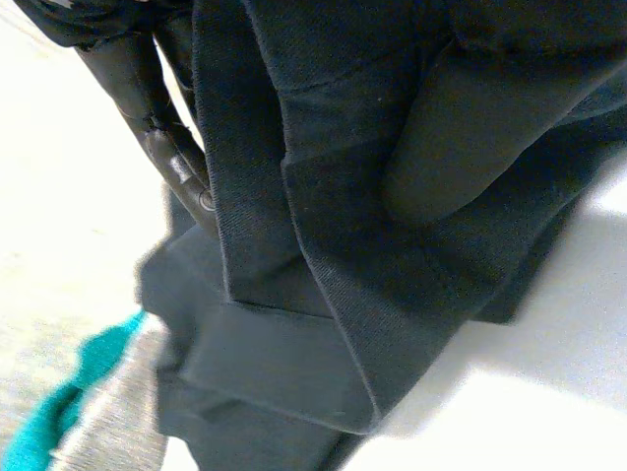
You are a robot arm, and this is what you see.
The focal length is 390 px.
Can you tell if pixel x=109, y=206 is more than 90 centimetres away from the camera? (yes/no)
no

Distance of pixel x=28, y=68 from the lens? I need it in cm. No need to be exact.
52 centimetres

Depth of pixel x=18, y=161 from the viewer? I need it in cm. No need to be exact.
52 centimetres

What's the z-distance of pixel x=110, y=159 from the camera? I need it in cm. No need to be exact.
58 centimetres

